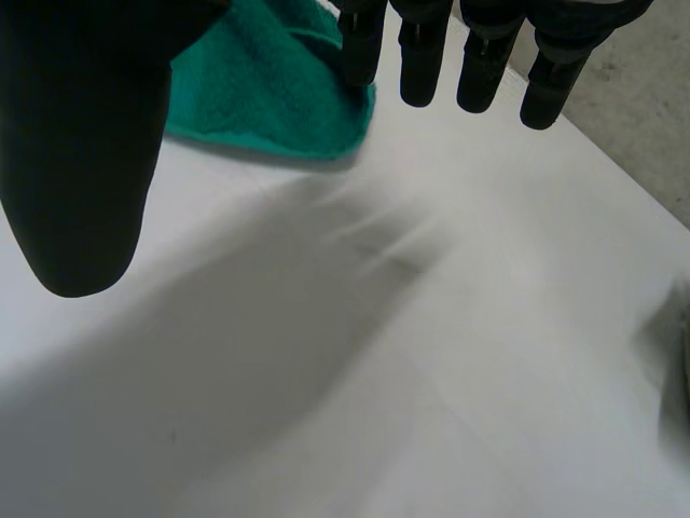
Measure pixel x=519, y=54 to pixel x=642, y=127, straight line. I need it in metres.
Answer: 0.19 metres
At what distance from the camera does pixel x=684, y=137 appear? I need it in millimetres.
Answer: 524 millimetres
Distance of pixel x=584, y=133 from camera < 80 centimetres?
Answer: yes
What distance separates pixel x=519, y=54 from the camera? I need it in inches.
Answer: 24 inches
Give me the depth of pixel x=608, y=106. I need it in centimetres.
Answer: 56 centimetres
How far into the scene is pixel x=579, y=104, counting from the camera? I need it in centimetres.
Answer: 58 centimetres
